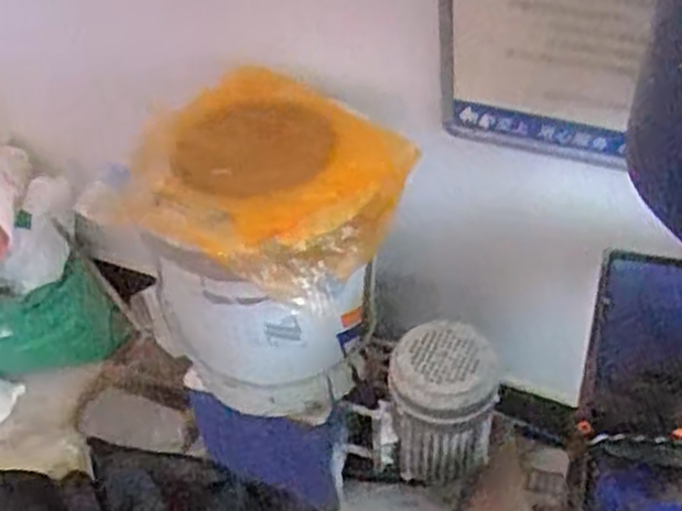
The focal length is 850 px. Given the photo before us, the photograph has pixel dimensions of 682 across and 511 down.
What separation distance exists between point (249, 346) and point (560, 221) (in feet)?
1.77

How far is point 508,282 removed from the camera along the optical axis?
144.9cm

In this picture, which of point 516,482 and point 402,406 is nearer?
point 402,406

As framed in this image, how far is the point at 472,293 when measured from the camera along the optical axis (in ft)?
4.84

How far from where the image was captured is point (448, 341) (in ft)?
4.27

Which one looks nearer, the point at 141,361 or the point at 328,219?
the point at 328,219

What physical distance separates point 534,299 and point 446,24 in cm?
51.5

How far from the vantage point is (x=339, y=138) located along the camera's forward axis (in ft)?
3.66

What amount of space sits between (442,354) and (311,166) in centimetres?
37.2

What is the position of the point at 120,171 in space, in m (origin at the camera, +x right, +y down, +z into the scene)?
(-0.284, -0.109, 1.110)

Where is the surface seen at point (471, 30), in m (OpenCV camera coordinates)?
(0.174, -0.302, 1.132)

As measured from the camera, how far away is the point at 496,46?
1132 millimetres

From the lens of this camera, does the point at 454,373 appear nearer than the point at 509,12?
No

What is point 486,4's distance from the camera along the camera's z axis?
3.547ft

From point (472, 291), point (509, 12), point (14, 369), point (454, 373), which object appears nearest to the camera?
point (509, 12)

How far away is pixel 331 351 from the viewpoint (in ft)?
4.11

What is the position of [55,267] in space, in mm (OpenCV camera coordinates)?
(-538, 22, 1627)

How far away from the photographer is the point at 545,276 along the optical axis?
142.4 centimetres

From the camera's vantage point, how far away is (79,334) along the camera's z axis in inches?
66.94

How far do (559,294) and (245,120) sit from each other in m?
0.63

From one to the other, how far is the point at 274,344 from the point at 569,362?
59.8 centimetres

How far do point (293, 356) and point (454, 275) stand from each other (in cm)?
38.2

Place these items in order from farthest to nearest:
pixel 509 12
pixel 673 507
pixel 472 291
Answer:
pixel 472 291 > pixel 509 12 > pixel 673 507
